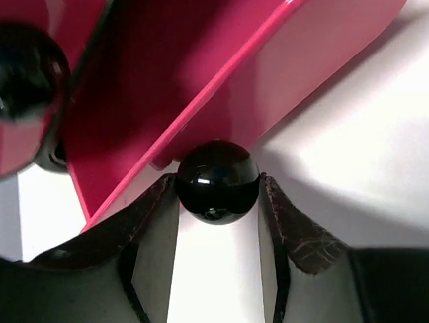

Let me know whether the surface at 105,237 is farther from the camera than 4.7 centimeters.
yes
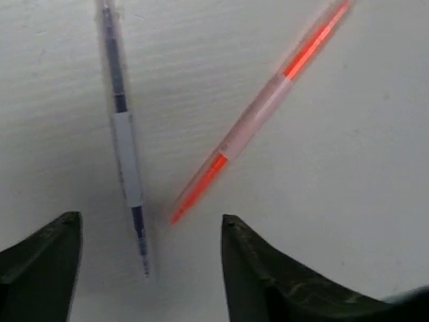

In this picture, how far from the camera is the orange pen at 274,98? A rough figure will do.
21 centimeters
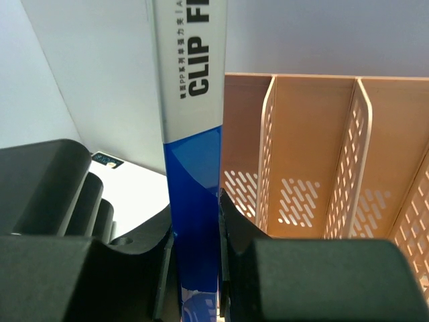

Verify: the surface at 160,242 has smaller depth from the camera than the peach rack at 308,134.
yes
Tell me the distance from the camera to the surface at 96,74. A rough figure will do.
56 centimeters
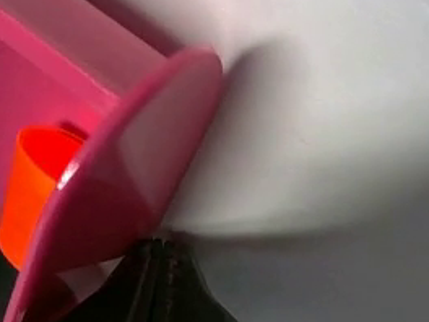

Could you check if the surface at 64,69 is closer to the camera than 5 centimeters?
no
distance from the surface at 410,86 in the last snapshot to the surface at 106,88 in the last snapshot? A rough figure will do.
5 centimeters
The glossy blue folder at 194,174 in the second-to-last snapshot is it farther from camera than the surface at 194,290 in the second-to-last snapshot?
no
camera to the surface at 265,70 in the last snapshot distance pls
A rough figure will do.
12 centimeters
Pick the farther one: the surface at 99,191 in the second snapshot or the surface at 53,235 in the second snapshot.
the surface at 99,191 in the second snapshot
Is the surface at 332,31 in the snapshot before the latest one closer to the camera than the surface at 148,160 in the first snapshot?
no
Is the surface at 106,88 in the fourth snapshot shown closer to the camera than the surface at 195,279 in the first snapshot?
yes
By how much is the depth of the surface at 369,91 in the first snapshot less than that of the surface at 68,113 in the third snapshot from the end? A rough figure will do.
6 centimeters
